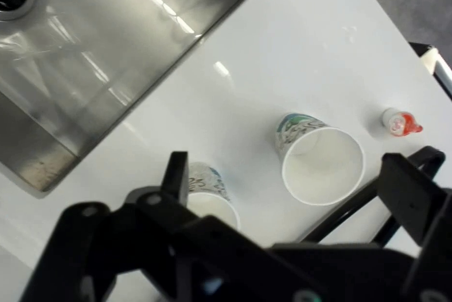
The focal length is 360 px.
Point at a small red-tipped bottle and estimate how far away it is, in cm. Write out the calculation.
Pixel: (400, 122)
Opposite edges: (398, 136), (404, 111)
Apparent size = sqrt((404 - 398)^2 + (136 - 111)^2) = 26 px
Real size ≈ 3.3 cm
Depth = focal length * real size / apparent size = 360 * 3.3 / 26 = 45.7 cm
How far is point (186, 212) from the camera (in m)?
0.11
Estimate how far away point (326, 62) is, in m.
0.45
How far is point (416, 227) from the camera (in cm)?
13.1
